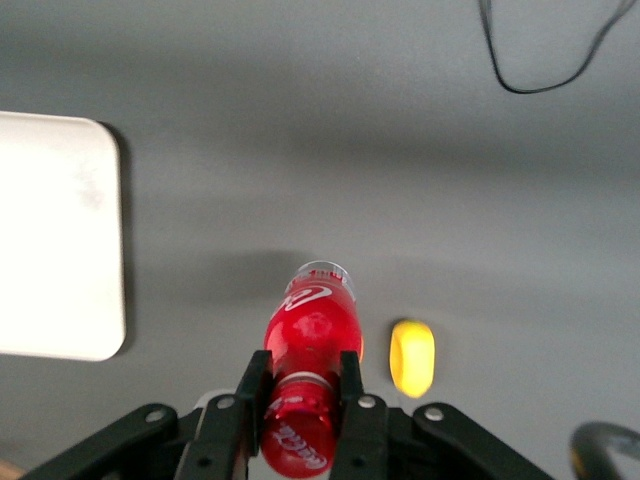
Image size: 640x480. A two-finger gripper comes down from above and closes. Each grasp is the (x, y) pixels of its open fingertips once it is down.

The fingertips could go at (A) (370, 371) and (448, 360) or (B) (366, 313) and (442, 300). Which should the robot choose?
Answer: A

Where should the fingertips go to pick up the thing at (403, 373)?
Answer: [[382, 353], [438, 353]]

